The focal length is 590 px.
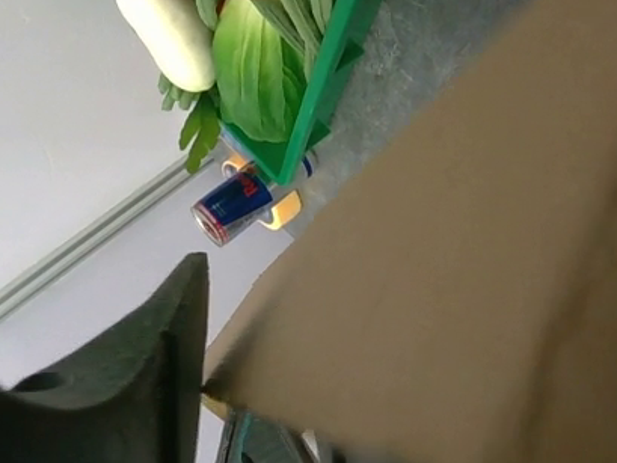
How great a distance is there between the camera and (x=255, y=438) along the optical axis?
0.261 metres

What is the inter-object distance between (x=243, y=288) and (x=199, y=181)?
0.641 feet

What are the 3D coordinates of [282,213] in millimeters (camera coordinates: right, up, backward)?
(-32, 22, -720)

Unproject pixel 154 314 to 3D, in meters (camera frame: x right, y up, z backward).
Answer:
(-0.027, -0.015, -0.104)

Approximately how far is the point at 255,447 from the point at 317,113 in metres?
0.288

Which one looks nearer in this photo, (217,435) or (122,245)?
(217,435)

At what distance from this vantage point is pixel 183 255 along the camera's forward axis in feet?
2.951

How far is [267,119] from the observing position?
0.473 metres

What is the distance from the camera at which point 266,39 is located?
411mm

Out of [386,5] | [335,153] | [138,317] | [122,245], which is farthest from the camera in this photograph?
[122,245]

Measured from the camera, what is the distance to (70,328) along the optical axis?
842 mm

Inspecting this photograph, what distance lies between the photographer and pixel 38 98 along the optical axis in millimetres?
617

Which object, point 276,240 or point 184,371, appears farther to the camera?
point 276,240

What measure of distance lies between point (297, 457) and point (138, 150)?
650 mm

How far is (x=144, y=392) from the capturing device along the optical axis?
0.073 meters

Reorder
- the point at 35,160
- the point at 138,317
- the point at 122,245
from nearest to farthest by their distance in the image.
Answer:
the point at 138,317
the point at 35,160
the point at 122,245

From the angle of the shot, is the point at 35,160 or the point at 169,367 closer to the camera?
the point at 169,367

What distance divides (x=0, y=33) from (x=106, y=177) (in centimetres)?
31.3

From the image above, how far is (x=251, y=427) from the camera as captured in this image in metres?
0.261

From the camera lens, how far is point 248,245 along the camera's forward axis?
91.1 cm

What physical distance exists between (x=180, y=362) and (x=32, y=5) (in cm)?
54.1

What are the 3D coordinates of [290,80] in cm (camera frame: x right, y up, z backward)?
(-1.4, 11.5, -44.5)

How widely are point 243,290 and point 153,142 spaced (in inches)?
10.07
